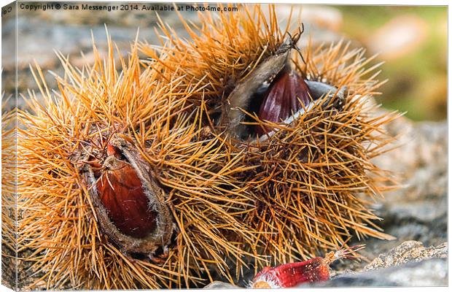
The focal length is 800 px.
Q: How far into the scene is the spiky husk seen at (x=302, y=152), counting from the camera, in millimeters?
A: It's roughly 223 millimeters from the lens.
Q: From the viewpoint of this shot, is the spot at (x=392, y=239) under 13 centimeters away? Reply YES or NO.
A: NO
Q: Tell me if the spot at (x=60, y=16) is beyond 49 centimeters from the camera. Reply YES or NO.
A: NO
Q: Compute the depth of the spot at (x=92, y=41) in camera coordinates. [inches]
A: That's 9.4 inches.
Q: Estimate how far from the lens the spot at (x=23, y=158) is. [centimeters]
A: It's 21.8 centimeters away.
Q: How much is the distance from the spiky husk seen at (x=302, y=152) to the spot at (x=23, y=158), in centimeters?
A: Approximately 7.7 centimeters.
